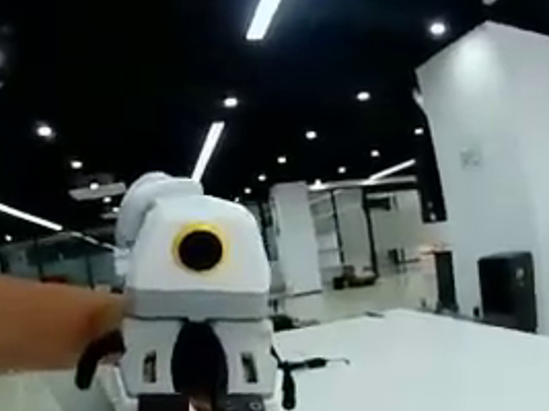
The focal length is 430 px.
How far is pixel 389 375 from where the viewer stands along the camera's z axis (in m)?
1.102

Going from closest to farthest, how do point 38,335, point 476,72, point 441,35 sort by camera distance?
1. point 38,335
2. point 476,72
3. point 441,35

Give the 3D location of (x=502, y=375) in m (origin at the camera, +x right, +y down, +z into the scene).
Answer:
(0.589, 0.387, 0.926)

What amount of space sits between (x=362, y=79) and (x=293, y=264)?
2.461m

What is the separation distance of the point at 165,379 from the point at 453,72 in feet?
11.872

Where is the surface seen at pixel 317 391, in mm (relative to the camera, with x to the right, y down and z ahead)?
(121, 474, 1049)

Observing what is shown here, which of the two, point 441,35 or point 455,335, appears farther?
point 441,35

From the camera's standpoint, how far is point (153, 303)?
0.721ft

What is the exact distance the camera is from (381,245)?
17.919ft

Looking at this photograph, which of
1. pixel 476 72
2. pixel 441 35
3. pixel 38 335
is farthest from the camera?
pixel 441 35

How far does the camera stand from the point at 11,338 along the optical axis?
0.895ft

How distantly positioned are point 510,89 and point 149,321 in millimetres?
3175

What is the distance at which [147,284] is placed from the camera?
0.711 ft

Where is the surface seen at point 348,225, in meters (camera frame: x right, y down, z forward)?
(0.941, 0.229, 5.499)

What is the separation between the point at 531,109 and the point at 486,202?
80.3 cm

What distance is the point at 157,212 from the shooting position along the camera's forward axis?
0.726ft

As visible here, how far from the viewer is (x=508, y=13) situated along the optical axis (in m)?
2.846

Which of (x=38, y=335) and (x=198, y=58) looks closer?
(x=38, y=335)

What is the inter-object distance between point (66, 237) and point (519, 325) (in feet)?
15.781

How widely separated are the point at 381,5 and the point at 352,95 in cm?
155.3

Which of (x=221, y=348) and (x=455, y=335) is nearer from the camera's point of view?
(x=221, y=348)

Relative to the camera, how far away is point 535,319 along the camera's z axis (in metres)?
2.551

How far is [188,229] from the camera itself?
0.714 feet
